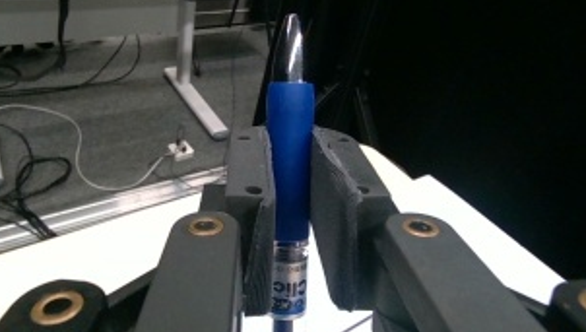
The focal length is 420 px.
**Question:** Camera-to-pen located at [292, 169] range?
A: 937mm
B: 101mm
C: 212mm
D: 446mm
**Answer:** B

**Question:** So how far away from us is the surface at [383, 82] in this picture?
A: 1283mm
B: 2275mm
**Answer:** A

**Question:** Would you say the surface at [259, 37] lies more than 1000mm from where the camera is?
A: No
B: Yes
**Answer:** B

**Question:** Does the surface at [455, 134] lie beyond 3000mm of the camera?
A: No
B: Yes
**Answer:** A

**Question:** Length of the straight line joining the surface at [484, 146] and the pen located at [292, 169]?
A: 615mm
B: 1040mm
C: 1760mm
D: 363mm
**Answer:** B

**Question:** Pick the farther one: the surface at [187, 12] or the surface at [501, 138].
A: the surface at [187, 12]
B: the surface at [501, 138]
**Answer:** A

**Question:** Work out how far the surface at [196, 113] is from the camera's viewpoint.
A: 1582mm
B: 997mm
**Answer:** A

**Question:** Distance of the surface at [259, 37] relative to the surface at [196, 113]?
A: 874mm
B: 1428mm
**Answer:** A

